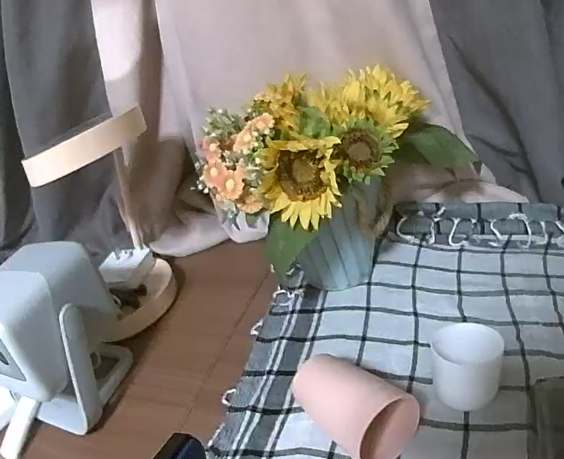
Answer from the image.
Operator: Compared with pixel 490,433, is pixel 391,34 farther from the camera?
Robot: Yes
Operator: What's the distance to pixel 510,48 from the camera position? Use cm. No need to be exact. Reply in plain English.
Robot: Maybe 47 centimeters.
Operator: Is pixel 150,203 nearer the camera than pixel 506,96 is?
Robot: No
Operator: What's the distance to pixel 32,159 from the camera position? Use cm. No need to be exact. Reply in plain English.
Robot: Maybe 49 centimeters.
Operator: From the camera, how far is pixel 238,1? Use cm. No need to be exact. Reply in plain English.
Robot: 54 centimeters or so.
